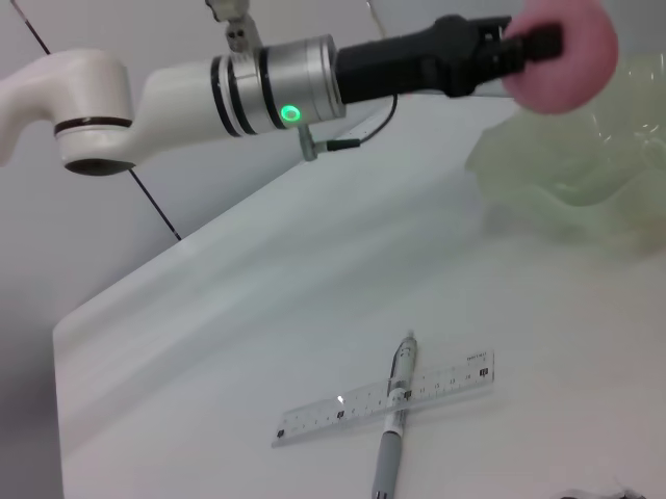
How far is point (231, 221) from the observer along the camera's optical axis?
2.790 feet

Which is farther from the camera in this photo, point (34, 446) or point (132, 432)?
point (34, 446)

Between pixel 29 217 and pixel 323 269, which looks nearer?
pixel 323 269

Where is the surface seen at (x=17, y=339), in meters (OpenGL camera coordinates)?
(-0.419, -0.115, -0.825)

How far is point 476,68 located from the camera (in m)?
0.392

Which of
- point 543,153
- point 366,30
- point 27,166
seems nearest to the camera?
point 543,153

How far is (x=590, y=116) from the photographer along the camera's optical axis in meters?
0.544

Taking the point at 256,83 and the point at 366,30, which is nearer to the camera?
the point at 256,83

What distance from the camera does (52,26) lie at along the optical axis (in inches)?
30.73

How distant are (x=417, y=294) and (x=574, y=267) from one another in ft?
0.391

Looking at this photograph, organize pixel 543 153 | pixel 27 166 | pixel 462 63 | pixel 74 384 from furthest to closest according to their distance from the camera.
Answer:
pixel 27 166 → pixel 74 384 → pixel 543 153 → pixel 462 63

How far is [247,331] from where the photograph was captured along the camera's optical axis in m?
0.576

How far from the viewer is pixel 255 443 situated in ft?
1.432

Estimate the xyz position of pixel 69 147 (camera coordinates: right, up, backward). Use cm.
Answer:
(-19.2, 7.4, -45.0)

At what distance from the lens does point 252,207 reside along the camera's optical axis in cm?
86.1

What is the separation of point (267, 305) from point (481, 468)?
12.12 inches

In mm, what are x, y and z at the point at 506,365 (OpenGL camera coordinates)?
(102, -70, -388)

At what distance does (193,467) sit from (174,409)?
0.085m

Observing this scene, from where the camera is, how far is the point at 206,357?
570 millimetres

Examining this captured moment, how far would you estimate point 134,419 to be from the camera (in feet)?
1.760

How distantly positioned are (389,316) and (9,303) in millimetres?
560

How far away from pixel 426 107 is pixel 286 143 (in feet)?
0.693

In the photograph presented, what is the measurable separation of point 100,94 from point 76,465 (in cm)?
29.9
